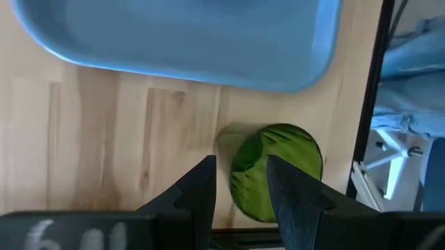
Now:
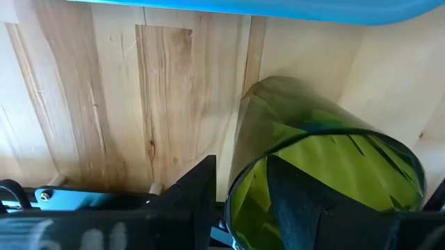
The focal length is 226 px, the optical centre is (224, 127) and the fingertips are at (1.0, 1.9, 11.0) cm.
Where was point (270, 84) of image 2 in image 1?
[235, 127]
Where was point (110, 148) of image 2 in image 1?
[107, 181]
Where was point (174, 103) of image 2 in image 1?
[168, 141]
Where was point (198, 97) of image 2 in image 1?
[185, 137]
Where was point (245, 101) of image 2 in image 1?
[221, 137]
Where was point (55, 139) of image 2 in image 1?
[57, 174]
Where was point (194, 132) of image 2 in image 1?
[180, 164]
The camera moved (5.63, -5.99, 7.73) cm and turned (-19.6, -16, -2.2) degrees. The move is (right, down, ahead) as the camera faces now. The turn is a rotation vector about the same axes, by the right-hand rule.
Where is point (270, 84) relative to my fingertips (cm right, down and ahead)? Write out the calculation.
Match in image 1: (235, 127)
Lens distortion: small
Without the rotation = (235, 127) rotated by (19.6, 16, 2.2) degrees = (306, 45)
Parallax in y = 45 − 84 = -39 px
Pixels from centre = 45 − 127 = -82 px
Depth = (focal length × move down − pixels from centre × move ahead) / parallax = (226 × (-5.99) − (-82) × 7.73) / (-39) = (-1353.74 − (-633.86)) / (-39) = -719.88 / (-39) = 18.5 cm
Right of the camera = (x − centre x) × depth / focal length = (270 − 224) × 18.5 / 226 = 3.8 cm
Down from the camera = (y − centre y) × depth / focal length = (84 − 127) × 18.5 / 226 = -3.5 cm
Offset = (right, down, depth) − fingertips = (3.8, -3.5, 18.5) − (1.0, 1.9, 11.0) = (2.8, -5.4, 7.5) cm
Is that point where the fingertips would close? no
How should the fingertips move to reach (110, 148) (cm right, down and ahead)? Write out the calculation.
Match in image 1: (107, 181)
Lens distortion: small
Without the rotation = (107, 181) rotated by (19.6, 16, 2.2) degrees = (180, 98)
Parallax in x = 180 − 110 = 70 px
Pixels from centre = 180 − 224 = -44 px
Depth = (focal length × move right − pixels from centre × move ahead) / parallax = (226 × 5.63 − (-44) × 7.73) / 70 = (1272.38 − (-340.12)) / 70 = 1612.5 / 70 = 23.0 cm
Right of the camera = (x − centre x) × depth / focal length = (110 − 224) × 23.0 / 226 = -11.6 cm
Down from the camera = (y − centre y) × depth / focal length = (148 − 127) × 23.0 / 226 = 2.1 cm
Offset = (right, down, depth) − fingertips = (-11.6, 2.1, 23.0) − (1.0, 1.9, 11.0) = (-12.6, 0.2, 12.0) cm
Is that point where the fingertips would close? no
